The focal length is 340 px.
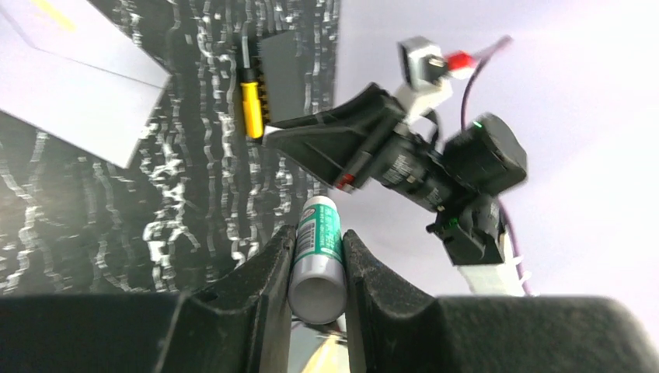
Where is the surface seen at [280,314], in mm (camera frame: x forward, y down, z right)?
(94, 35, -12)

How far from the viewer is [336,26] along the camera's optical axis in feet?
2.457

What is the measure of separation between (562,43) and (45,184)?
32.65 inches

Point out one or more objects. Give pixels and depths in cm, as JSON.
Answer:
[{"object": "green-and-white glue stick", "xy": [319, 260], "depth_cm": 11.1}]

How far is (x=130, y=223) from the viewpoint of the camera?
1.125ft

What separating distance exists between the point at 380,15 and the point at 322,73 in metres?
0.196

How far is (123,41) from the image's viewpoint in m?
0.304

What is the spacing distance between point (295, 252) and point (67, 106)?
259 mm

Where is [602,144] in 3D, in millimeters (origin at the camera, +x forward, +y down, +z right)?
(625, -85, 527)

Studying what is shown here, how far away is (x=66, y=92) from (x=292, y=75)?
34.2cm

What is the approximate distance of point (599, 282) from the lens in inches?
27.19

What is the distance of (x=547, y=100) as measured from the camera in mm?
672

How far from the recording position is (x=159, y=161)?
0.365 m

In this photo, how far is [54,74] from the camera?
0.257m

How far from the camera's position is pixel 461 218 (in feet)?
1.147

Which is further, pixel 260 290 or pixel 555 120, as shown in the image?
pixel 555 120

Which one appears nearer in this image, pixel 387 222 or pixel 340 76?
pixel 340 76

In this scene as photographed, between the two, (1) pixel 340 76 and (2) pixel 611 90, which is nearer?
(2) pixel 611 90
